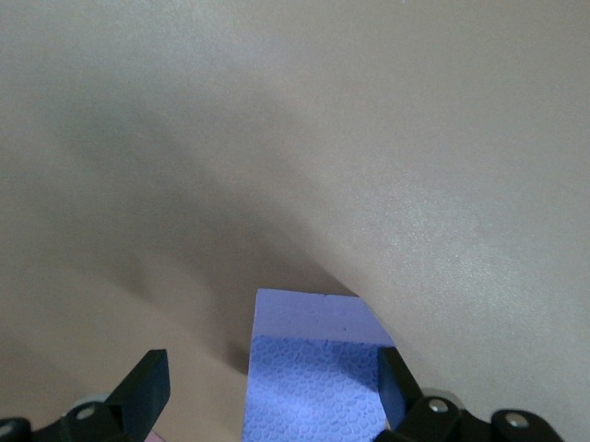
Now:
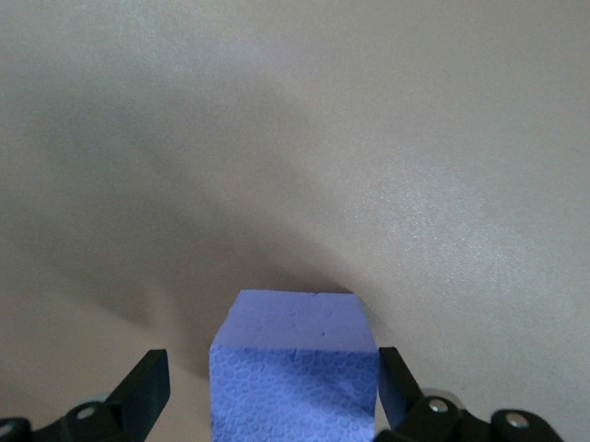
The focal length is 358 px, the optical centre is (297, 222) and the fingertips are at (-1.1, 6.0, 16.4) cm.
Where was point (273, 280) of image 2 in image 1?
[285, 279]
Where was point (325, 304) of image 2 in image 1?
[337, 304]
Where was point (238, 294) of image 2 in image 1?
[256, 291]
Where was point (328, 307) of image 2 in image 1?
[341, 307]
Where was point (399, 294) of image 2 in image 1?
[396, 301]
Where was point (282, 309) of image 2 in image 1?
[302, 307]
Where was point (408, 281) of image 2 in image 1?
[405, 289]
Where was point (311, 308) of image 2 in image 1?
[326, 307]
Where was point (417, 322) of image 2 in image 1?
[411, 327]
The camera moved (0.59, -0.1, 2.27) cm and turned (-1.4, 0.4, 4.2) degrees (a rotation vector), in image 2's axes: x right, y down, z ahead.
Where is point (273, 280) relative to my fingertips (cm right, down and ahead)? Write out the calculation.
Same point in image 1: (285, 279)
Lens distortion: small
Corrected for the turn = (285, 279) rotated by (1.4, -0.4, -4.2) degrees = (286, 271)
Parallax in x = 286 - 273 = 13 px
Pixels from centre = 286 - 297 = -11 px
Depth = (focal length · move right - pixels from centre · move ahead) / parallax = (358 · 0.59 - (-11) · 2.27) / 13 = (211.22 - (-24.97)) / 13 = 236.19 / 13 = 18.2 cm
Right of the camera = (x - centre x) · depth / focal length = (273 - 297) · 18.2 / 358 = -1.2 cm
Down from the camera = (y - centre y) · depth / focal length = (280 - 222) · 18.2 / 358 = 2.9 cm
From the fingertips = (right, down, depth) - fingertips = (-1.2, 2.9, 18.2) - (-1.1, 6.0, 16.4) = (-0.1, -3.1, 1.8) cm
Between the fingers? no
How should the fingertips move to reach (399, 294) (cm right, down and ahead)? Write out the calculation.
Same point in image 1: (396, 301)
Lens distortion: small, but the point shifts too little to triangulate reliably
Depth ≈ 18.0 cm
Right of the camera = (x - centre x) · depth / focal length = (399 - 297) · 18.0 / 358 = 5.1 cm
Down from the camera = (y - centre y) · depth / focal length = (294 - 222) · 18.0 / 358 = 3.6 cm
From the fingertips = (right, down, depth) - fingertips = (5.1, 3.6, 18.0) - (-1.1, 6.0, 16.4) = (6.2, -2.4, 1.6) cm
Between the fingers? no
